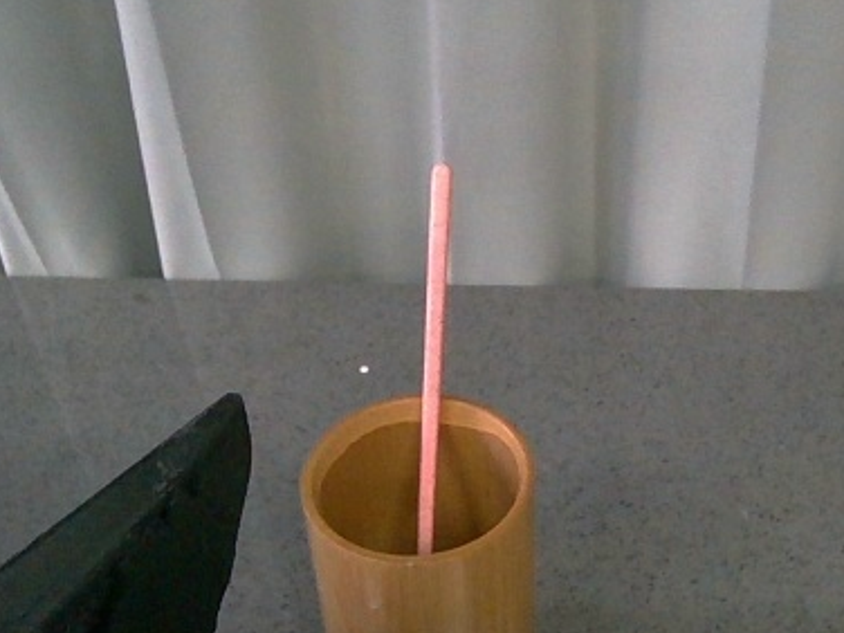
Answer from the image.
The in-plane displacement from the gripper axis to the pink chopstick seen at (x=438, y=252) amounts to 4.2 centimeters to the left and 11.0 centimeters down.
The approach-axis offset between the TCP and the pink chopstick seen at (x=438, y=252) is 21.0 centimeters.
